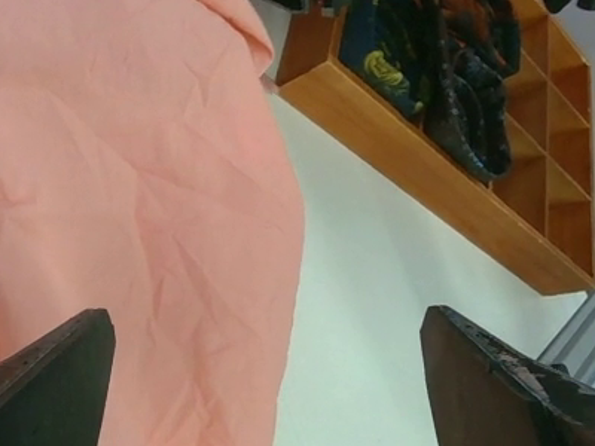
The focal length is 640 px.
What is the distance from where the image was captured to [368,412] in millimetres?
403

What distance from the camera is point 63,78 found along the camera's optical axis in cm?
22.2

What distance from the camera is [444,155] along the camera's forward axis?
43.8 cm

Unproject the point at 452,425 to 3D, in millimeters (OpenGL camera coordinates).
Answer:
(30, -39, -123)

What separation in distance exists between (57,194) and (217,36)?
8.6 cm

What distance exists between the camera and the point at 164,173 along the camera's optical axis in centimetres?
24.2

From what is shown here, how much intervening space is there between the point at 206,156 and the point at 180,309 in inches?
2.36

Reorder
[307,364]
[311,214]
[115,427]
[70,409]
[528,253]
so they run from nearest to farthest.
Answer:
[70,409]
[115,427]
[307,364]
[311,214]
[528,253]

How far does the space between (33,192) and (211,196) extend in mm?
65

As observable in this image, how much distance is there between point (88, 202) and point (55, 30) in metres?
0.06

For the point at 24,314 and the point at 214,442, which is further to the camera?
the point at 214,442

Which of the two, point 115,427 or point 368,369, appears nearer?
point 115,427

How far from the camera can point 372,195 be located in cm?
45.7

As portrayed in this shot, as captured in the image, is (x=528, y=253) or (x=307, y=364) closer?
(x=307, y=364)

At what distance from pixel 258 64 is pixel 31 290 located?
0.405ft

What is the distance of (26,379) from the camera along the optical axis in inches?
3.85

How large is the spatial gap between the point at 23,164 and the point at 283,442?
21.2 centimetres

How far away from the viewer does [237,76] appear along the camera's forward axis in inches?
9.88

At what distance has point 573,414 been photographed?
0.09 m

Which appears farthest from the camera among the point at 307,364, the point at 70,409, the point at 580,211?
the point at 580,211

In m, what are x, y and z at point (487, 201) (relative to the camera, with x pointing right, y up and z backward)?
(0.137, 0.015, -0.475)

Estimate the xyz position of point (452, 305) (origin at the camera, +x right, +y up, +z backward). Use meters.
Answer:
(0.118, -0.064, -0.496)

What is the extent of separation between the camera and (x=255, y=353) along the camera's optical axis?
26.6 centimetres
